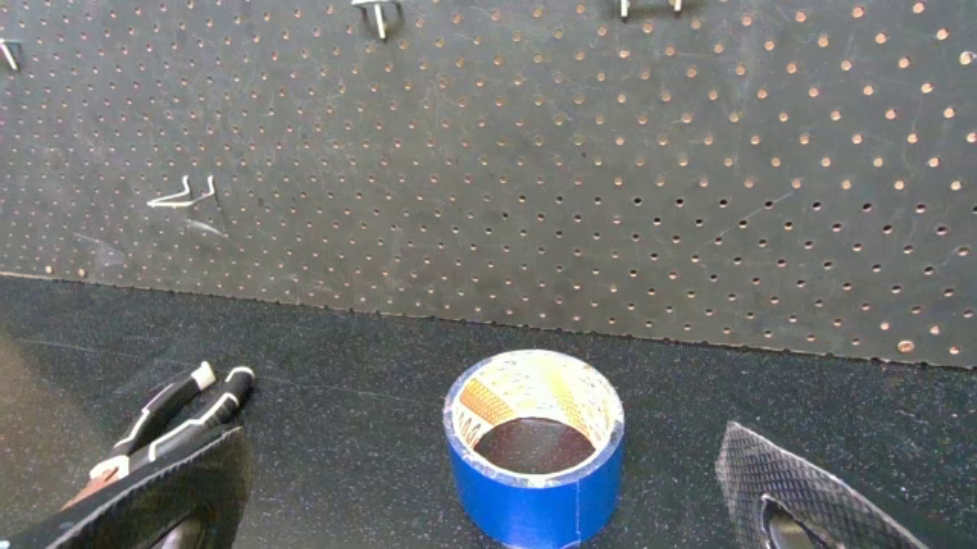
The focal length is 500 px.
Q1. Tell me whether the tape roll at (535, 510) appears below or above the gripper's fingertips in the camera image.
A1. Below

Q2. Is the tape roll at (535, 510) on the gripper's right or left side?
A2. Right

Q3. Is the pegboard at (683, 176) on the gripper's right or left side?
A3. Right

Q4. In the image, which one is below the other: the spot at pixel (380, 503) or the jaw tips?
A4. The spot at pixel (380, 503)

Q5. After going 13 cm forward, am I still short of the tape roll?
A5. No

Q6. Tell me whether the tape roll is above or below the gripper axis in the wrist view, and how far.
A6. 12.3 cm down

